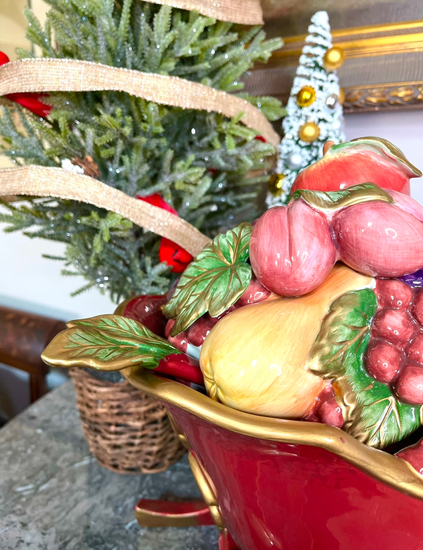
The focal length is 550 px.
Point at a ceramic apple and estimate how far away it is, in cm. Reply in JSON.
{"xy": [359, 167], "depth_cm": 33.4}
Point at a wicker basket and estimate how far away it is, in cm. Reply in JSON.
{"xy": [125, 425], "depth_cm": 57.3}
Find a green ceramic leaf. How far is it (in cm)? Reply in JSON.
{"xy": [353, 376], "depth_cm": 29.6}
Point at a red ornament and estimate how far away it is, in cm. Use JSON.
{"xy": [167, 245], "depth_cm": 52.0}
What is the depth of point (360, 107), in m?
0.56
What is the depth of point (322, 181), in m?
0.34
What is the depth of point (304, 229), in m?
0.30
